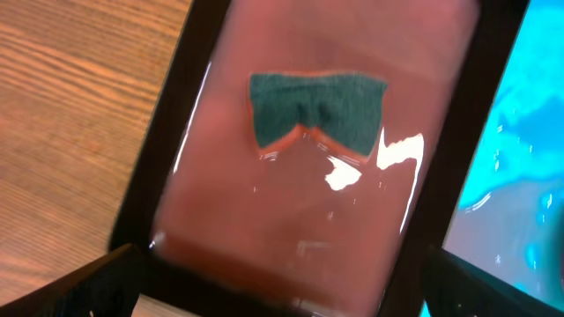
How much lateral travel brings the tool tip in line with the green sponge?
Right 31 millimeters
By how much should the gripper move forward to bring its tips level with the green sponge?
103 millimeters
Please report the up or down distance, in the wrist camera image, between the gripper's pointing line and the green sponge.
Up 26 millimeters
